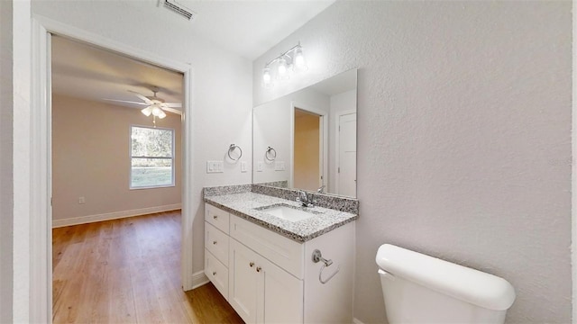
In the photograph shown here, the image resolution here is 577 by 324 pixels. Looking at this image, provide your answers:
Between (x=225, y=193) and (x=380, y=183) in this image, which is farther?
(x=225, y=193)

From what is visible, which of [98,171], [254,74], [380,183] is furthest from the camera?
[98,171]

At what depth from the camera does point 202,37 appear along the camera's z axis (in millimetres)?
1861

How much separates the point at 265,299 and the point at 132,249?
7.67 ft

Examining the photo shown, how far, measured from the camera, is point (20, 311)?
11.7 inches

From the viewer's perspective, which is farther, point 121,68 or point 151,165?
point 151,165

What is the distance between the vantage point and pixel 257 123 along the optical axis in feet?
7.17

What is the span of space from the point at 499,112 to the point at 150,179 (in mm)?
5393

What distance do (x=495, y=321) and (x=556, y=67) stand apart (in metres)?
0.98

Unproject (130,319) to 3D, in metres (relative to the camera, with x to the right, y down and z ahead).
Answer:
(-1.15, 1.14, 1.44)

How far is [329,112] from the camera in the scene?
5.04 feet

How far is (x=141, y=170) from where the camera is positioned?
430 cm

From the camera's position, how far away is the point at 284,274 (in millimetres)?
1052

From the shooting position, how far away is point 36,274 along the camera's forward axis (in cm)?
119

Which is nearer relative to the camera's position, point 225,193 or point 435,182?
point 435,182

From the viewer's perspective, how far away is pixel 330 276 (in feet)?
3.72

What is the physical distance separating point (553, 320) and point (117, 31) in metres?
2.86

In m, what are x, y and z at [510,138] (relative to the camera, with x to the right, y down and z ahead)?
(0.93, -0.10, 0.83)

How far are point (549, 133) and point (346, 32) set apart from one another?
1.16 metres

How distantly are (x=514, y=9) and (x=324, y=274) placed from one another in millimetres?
1473

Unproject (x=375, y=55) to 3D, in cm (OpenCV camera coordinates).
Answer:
(54, -66, 123)

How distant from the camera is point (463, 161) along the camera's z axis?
94cm

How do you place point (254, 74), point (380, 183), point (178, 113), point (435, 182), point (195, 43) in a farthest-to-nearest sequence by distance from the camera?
1. point (178, 113)
2. point (254, 74)
3. point (195, 43)
4. point (380, 183)
5. point (435, 182)
